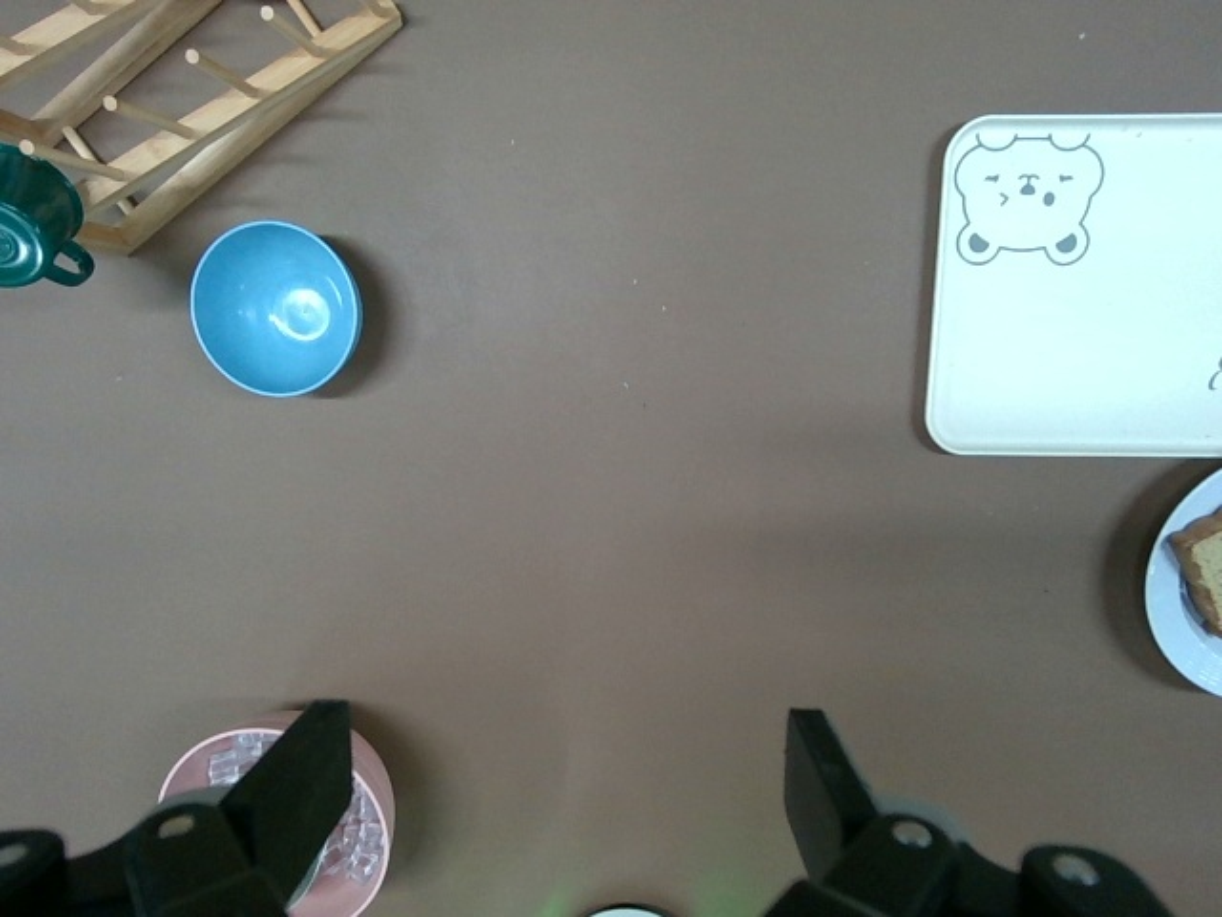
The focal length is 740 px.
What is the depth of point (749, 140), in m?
0.589
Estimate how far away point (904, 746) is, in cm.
66.8
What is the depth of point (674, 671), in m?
0.666
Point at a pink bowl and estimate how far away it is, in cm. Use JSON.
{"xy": [184, 778], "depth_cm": 62.9}
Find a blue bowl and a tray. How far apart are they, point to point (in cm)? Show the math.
Blue bowl: at (273, 295), depth ~ 60.9 cm
Tray: at (1075, 335), depth ~ 60.1 cm
Difference in the image plane ~ 66.0 cm
Depth difference = 60.9 - 60.1 = 0.8 cm
Total distance = sqrt(difference in the image plane**2 + depth difference**2) = sqrt(66.0**2 + 0.8**2) = 66.0 cm
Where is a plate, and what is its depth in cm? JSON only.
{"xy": [1190, 648], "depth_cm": 61.7}
